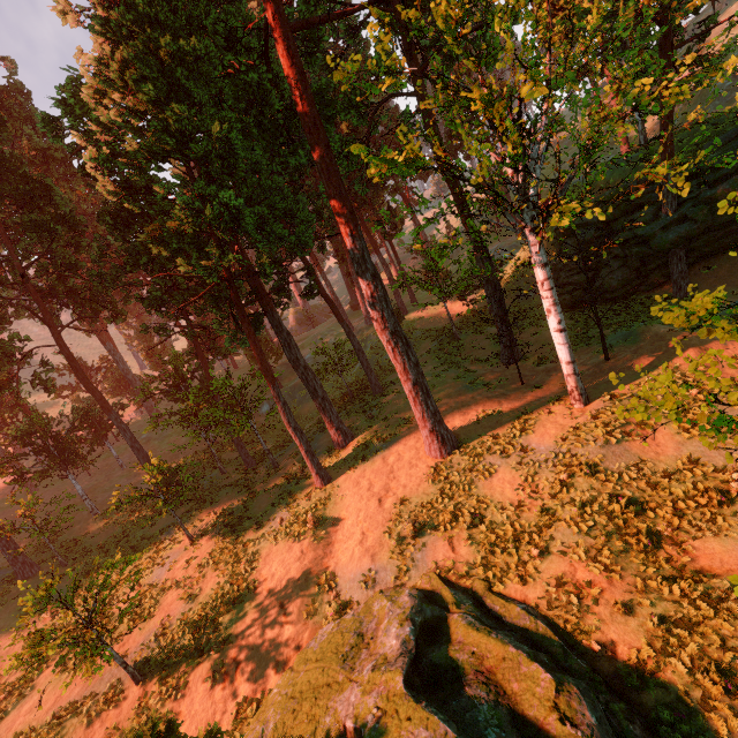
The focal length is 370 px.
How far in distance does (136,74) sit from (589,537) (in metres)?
21.2

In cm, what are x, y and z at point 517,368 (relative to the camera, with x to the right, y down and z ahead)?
(814, -3, 2028)

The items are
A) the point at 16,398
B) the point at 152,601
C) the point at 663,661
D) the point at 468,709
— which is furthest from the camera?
the point at 16,398

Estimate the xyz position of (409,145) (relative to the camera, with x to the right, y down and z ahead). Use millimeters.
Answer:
(1383, -7540, 12469)

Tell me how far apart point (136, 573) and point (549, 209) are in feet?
60.0

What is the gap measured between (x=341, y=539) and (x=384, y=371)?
59.5 ft

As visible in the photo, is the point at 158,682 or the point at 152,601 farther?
the point at 152,601

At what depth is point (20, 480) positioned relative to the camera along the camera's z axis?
2570 centimetres

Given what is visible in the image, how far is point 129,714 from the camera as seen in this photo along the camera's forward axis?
42.4ft

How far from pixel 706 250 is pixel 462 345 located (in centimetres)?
1502

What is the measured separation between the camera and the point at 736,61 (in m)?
9.51

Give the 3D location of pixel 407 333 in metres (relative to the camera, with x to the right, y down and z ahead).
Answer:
(3.63, -3.31, 34.69)

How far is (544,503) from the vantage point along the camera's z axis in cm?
1285

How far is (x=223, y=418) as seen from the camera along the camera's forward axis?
84.9 ft

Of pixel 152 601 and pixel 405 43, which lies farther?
pixel 405 43

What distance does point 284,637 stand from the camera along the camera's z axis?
12930 mm

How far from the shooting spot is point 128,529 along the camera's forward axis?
83.9ft

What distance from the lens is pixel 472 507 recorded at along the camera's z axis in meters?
14.1

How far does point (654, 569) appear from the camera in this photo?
975cm

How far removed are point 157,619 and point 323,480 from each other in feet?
30.3

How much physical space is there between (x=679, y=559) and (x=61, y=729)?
2102 cm

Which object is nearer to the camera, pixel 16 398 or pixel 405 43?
pixel 405 43

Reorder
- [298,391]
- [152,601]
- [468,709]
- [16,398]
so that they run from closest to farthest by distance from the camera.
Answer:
[468,709]
[152,601]
[16,398]
[298,391]
